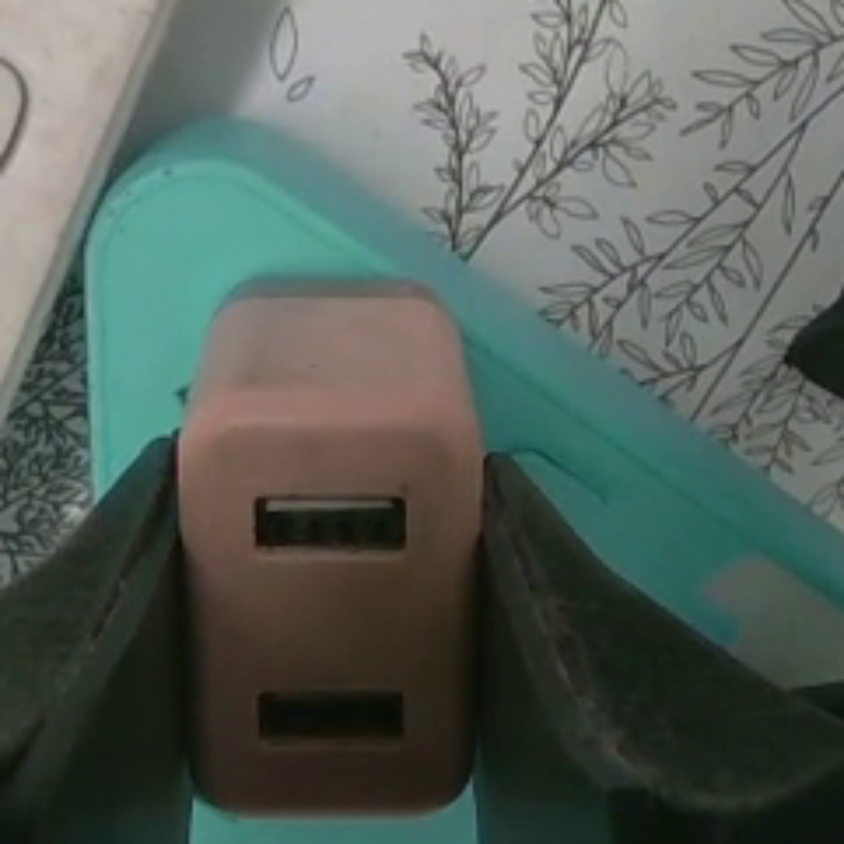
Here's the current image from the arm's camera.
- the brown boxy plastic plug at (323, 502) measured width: 2.5 centimetres
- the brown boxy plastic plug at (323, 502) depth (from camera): 11.9 centimetres
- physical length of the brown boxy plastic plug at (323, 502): 5.2 centimetres
